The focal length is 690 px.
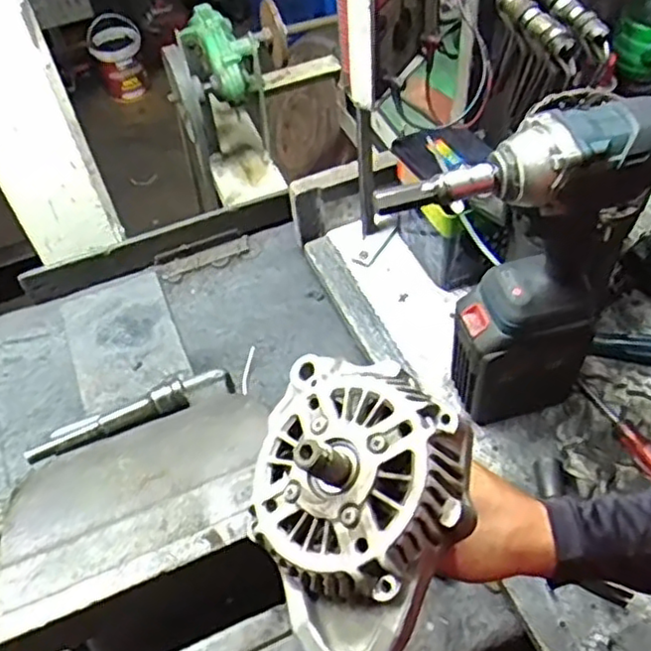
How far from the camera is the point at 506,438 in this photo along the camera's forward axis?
2.314 feet

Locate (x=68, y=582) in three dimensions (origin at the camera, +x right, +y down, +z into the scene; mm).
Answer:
(-145, 146, 398)

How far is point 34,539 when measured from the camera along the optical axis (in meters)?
0.423

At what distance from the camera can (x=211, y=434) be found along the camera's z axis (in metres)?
0.473

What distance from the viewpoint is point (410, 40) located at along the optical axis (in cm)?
67.7

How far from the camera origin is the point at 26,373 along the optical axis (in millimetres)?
853

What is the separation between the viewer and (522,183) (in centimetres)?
47.6

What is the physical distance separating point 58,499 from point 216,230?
54.3 cm

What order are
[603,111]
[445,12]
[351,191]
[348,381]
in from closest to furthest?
[348,381] < [603,111] < [445,12] < [351,191]

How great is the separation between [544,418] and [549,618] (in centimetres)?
19.9

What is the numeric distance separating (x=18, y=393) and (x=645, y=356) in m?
0.716

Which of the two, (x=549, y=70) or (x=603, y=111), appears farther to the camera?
(x=549, y=70)

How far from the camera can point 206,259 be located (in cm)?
93.8

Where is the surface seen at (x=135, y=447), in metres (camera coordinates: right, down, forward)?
(-0.132, 0.085, 0.486)

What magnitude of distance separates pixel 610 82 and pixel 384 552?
70.6 cm

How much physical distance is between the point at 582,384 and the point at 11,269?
3.328 feet

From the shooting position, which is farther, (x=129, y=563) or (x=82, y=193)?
(x=82, y=193)

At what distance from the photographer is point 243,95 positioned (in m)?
1.025

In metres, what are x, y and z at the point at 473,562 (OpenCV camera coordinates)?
(0.083, 0.133, 0.389)

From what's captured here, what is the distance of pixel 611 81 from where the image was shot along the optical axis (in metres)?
0.815

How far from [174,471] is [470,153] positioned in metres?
0.527

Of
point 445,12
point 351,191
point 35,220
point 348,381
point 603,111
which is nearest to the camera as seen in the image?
point 348,381

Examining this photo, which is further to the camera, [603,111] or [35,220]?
[35,220]
